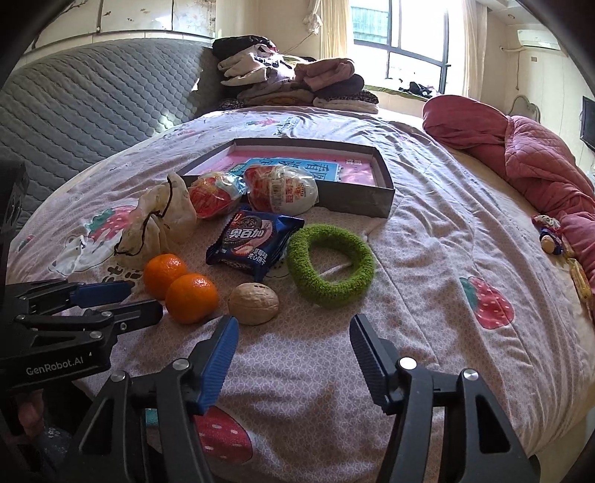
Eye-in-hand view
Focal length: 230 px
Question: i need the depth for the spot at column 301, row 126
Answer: approx. 61.3 cm

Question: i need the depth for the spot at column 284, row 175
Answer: approx. 21.0 cm

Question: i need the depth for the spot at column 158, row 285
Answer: approx. 15.7 cm

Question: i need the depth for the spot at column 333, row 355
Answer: approx. 13.3 cm

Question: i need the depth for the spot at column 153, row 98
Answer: approx. 69.3 cm

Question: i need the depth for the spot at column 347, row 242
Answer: approx. 19.3 cm

